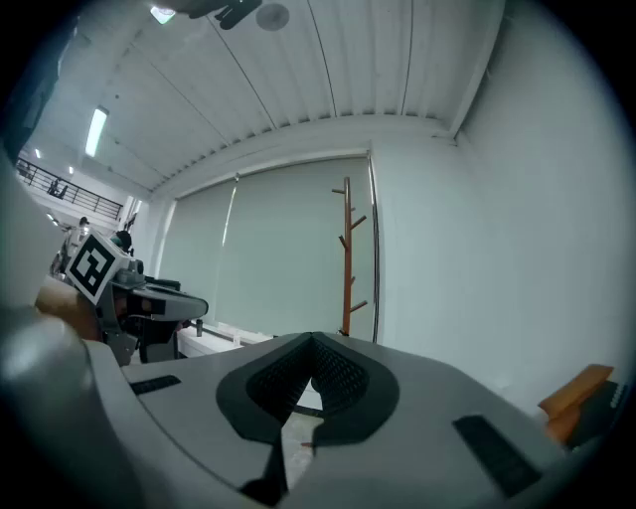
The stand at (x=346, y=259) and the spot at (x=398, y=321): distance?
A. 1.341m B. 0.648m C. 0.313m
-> B.
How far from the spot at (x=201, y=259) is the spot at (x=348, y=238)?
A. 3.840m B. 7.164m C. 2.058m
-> C.
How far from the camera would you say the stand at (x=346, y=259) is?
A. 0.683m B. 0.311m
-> A.
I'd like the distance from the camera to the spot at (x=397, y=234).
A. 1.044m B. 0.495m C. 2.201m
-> A.
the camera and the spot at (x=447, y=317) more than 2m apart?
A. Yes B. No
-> B.
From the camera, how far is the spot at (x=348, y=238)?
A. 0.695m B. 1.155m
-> A.
